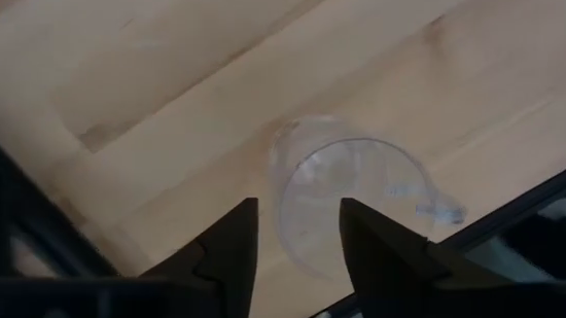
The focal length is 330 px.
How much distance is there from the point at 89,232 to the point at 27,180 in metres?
0.05

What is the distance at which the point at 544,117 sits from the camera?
24.7 centimetres

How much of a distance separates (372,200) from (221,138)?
11.9cm

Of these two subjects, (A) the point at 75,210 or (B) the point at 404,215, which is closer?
(A) the point at 75,210

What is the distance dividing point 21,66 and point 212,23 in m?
0.12

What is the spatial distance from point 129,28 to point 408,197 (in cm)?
22.0

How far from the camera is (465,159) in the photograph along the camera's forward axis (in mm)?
249

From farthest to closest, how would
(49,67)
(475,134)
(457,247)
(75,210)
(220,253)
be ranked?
(457,247) > (475,134) > (75,210) > (49,67) > (220,253)

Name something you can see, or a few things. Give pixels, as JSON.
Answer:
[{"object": "small clear glass mug", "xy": [319, 196]}]

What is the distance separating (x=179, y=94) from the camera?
206 mm

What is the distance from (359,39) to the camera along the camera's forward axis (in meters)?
0.21

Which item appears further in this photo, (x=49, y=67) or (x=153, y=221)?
(x=153, y=221)

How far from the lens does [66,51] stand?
0.19m

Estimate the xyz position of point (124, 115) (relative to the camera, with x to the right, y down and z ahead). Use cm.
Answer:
(-10.0, -2.7, 20.5)

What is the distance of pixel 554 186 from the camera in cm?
26.4

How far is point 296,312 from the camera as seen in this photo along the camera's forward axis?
0.27 metres

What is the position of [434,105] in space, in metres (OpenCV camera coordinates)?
(0.104, -0.037, 0.232)

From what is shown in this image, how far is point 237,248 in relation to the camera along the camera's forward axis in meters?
0.07
